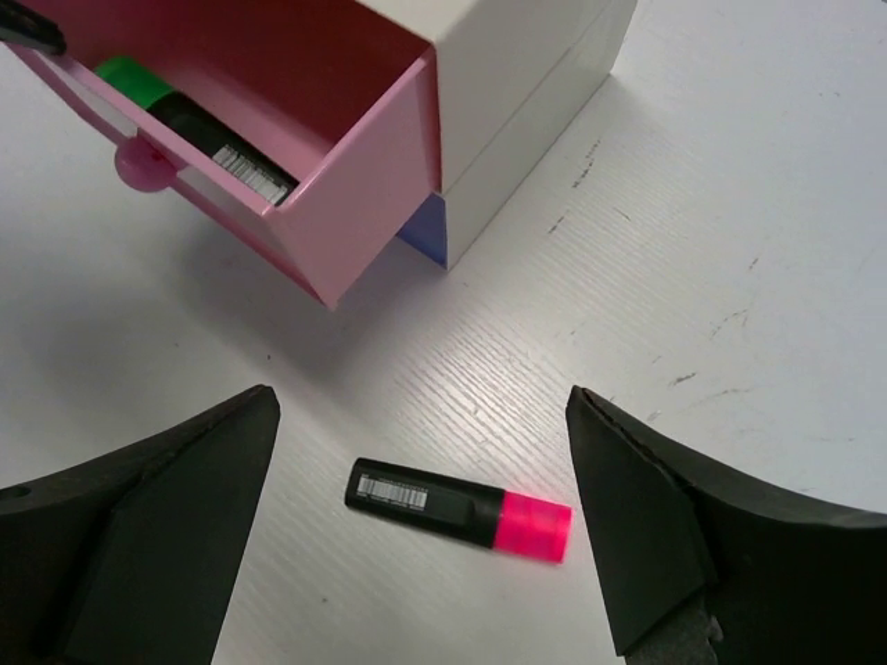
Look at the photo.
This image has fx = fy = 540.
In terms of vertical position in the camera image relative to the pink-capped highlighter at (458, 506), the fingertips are further up.
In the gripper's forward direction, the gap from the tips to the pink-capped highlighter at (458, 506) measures 1.7 centimeters.
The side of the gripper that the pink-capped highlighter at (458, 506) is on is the right.
